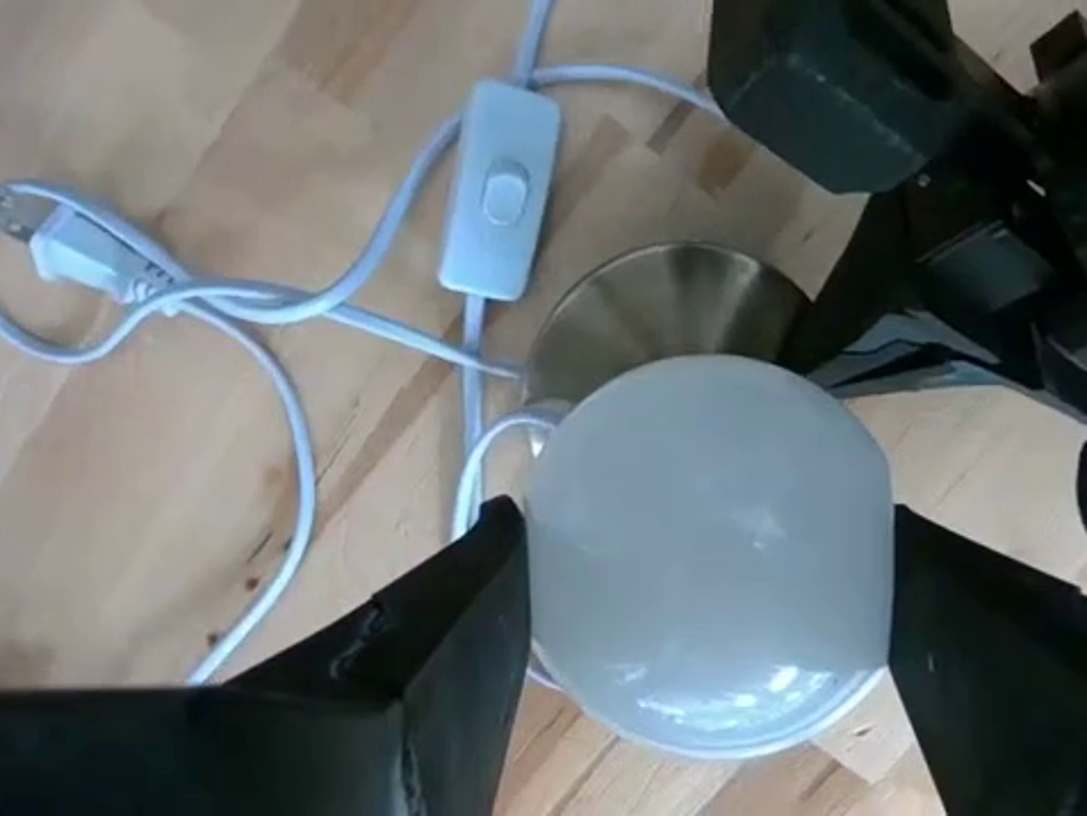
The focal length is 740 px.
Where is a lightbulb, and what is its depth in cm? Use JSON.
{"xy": [709, 488], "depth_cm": 9.6}
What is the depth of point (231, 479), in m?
0.253
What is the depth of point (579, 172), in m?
0.232
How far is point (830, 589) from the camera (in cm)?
9.5
